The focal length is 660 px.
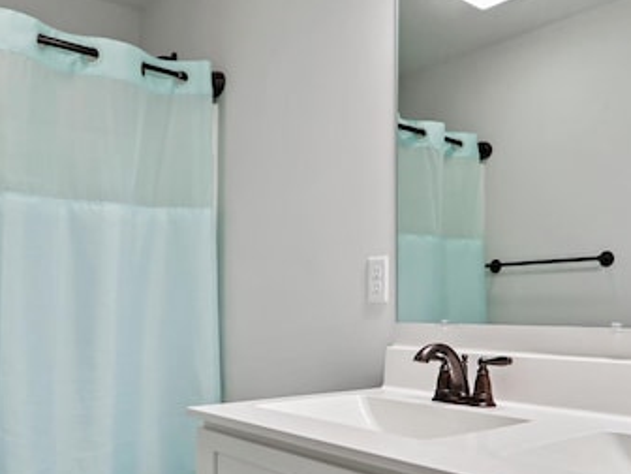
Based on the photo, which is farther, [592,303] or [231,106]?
[231,106]

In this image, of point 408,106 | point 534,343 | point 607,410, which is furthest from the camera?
point 408,106

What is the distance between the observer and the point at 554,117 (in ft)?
4.64

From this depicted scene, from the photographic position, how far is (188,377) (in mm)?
2192

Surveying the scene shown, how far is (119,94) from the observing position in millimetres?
2208

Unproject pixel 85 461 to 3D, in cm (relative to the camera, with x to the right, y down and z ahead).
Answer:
(-70, 68, 198)

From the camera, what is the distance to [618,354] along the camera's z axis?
48.6 inches

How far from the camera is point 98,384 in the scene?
2038 mm

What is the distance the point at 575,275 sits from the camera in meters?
1.33

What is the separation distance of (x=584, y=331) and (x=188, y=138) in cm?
149

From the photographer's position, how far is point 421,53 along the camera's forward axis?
167cm

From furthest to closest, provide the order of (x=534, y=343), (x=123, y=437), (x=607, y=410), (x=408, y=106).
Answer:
(x=123, y=437) → (x=408, y=106) → (x=534, y=343) → (x=607, y=410)

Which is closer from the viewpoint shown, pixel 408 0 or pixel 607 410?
pixel 607 410

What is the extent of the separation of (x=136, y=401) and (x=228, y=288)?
0.48 metres

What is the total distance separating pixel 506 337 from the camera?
4.70 feet

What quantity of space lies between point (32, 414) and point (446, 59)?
1.50m

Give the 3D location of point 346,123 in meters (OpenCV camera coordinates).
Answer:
(0.09, -0.30, 1.85)

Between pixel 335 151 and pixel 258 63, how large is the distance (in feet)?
1.69

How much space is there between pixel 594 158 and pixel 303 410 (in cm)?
79

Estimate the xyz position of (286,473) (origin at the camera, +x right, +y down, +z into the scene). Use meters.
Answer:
(-0.05, 0.39, 1.07)

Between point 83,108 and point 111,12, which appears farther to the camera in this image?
point 111,12

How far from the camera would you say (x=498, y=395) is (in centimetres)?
137

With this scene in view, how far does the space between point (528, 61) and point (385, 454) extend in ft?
3.25
